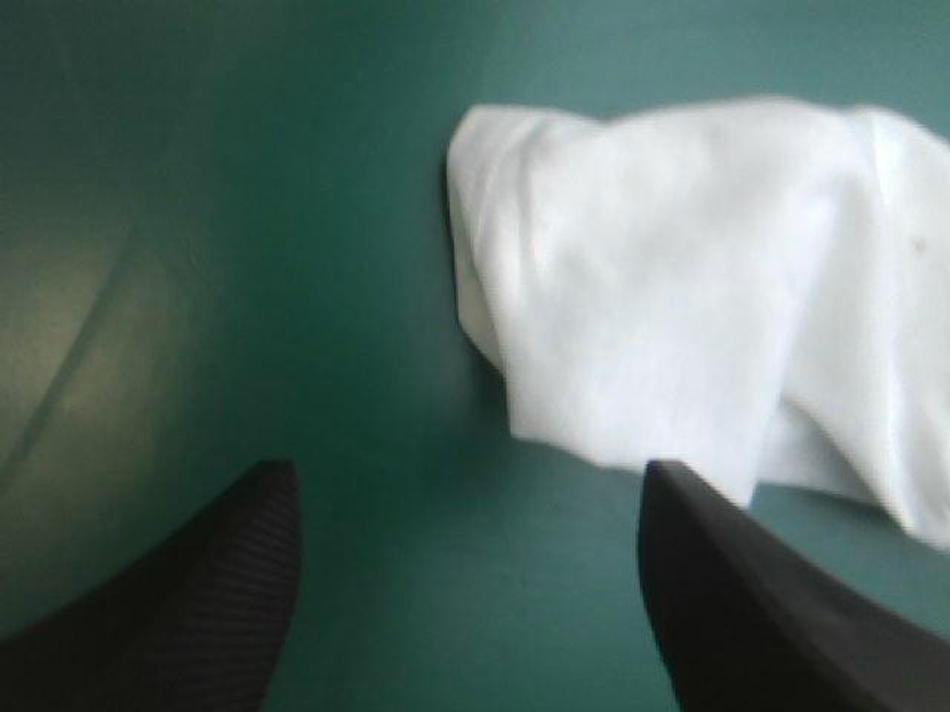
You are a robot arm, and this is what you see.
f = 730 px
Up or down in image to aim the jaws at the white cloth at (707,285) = up
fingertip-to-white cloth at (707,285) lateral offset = 5.7 cm right
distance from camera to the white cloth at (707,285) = 17.8 cm
